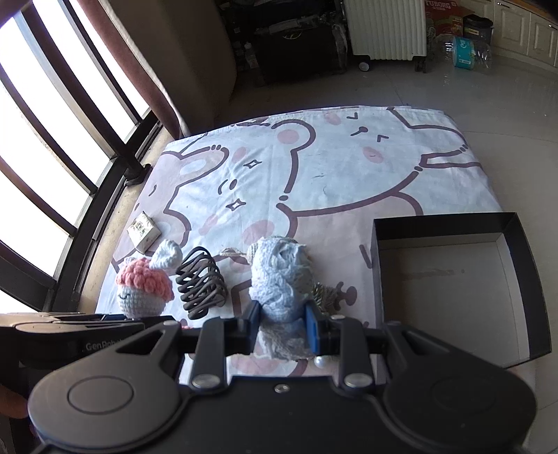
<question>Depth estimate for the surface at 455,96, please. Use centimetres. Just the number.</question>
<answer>73.9</answer>
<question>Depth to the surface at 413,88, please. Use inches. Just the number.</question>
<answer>32.0</answer>
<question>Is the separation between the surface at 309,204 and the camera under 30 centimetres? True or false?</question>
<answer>false</answer>
